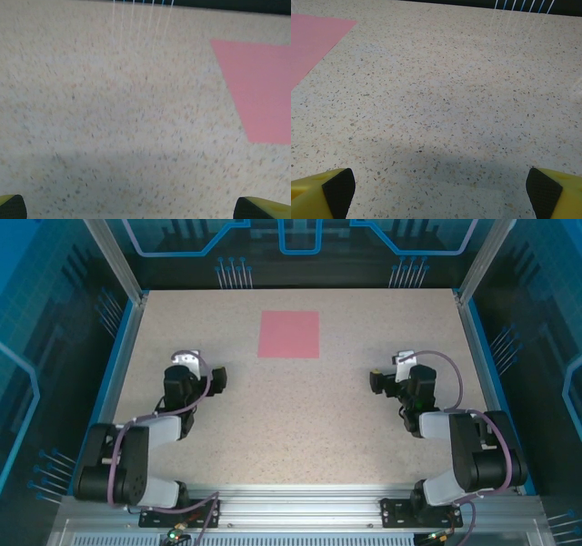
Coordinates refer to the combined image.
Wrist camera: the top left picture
Prompt: The sheet seen at (272, 93) sits on which side of the fingers, left or right?
Response: Hmm, right.

Prompt: From where this photo was taken, how far away is the sheet seen at (272, 93)? Round it.
Response: The sheet seen at (272, 93) sits about 28 centimetres away.

